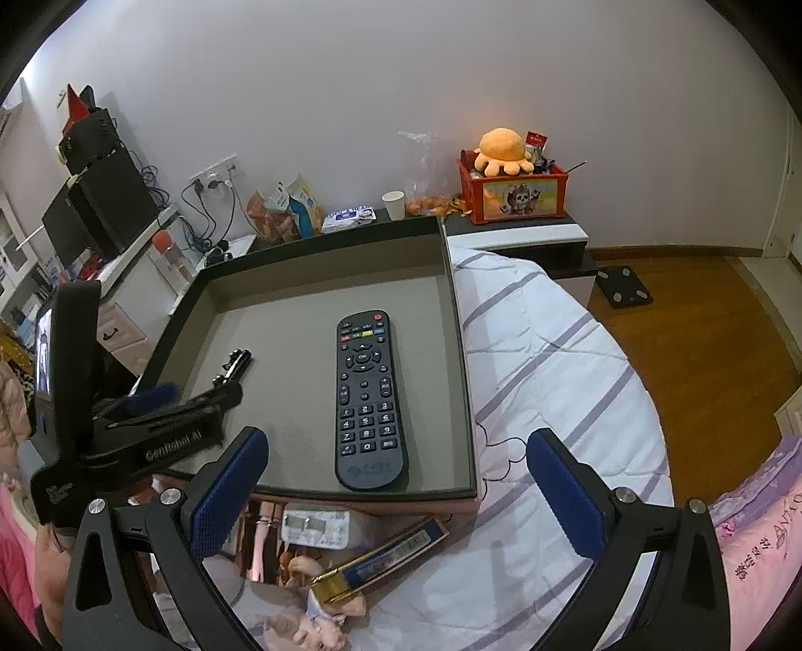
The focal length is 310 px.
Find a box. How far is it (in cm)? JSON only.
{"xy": [525, 195], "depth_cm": 82.0}
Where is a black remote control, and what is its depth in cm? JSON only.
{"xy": [369, 448], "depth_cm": 17.9}
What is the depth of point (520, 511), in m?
0.153
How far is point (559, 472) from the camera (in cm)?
8.1
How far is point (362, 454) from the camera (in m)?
0.179
